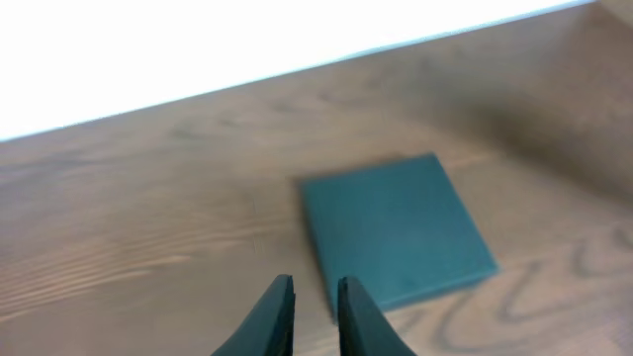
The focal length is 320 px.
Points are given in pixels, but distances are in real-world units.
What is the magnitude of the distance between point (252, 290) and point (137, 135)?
14.61 inches

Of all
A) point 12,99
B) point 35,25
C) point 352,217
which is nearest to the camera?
point 352,217

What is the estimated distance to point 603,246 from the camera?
478 millimetres

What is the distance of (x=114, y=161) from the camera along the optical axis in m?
0.564

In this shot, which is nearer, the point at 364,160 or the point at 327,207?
the point at 327,207

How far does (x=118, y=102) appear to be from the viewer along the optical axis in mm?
620

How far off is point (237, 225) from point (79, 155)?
0.334 m

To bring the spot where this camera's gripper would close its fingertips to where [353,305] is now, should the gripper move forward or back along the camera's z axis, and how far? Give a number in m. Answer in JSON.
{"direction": "back", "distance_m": 0.022}

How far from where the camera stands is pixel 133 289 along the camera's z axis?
17.61 inches

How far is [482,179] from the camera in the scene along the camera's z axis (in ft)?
1.784

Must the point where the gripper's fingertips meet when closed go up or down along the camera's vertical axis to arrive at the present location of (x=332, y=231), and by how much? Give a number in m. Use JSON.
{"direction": "down", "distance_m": 0.033}

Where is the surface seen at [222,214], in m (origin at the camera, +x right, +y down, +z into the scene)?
(-0.154, 0.056, 0.510)

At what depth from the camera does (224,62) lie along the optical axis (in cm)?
63.3

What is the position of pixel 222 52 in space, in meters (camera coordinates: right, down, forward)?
(-0.187, -0.242, 0.615)

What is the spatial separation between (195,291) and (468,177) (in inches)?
18.35

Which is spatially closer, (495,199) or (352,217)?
(352,217)

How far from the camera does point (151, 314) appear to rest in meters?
0.429

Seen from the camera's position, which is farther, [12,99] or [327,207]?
[12,99]

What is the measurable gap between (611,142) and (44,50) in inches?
39.14

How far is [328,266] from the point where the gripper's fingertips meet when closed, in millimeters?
294

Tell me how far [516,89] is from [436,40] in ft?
0.699

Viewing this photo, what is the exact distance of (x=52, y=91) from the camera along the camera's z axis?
564mm

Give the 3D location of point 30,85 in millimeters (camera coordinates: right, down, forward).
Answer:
(-494, -159, 543)

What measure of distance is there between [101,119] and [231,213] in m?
0.349

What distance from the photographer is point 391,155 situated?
570mm

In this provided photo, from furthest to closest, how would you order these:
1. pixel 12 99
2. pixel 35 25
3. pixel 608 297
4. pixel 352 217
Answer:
pixel 12 99, pixel 35 25, pixel 608 297, pixel 352 217

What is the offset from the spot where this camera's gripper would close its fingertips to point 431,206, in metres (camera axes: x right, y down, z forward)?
(0.148, 0.002, 0.325)
